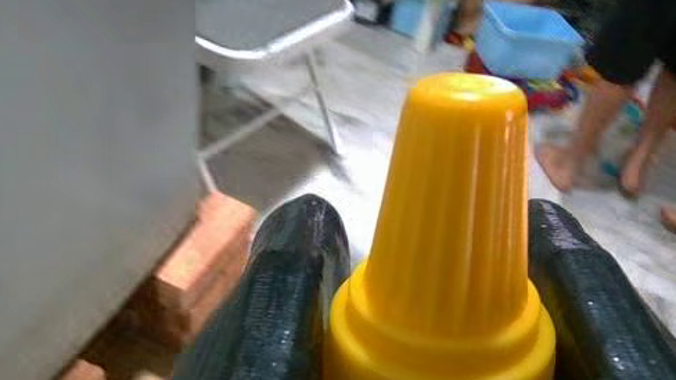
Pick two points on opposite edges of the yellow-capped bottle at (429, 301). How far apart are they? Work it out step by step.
Physical size ≈ 2.7 cm
Opposite edges: (334, 297), (544, 308)
Apparent size = √((544 − 334)² + (308 − 297)²) = 210 px
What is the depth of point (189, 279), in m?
0.804
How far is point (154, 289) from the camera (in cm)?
81.1
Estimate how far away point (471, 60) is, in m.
1.824
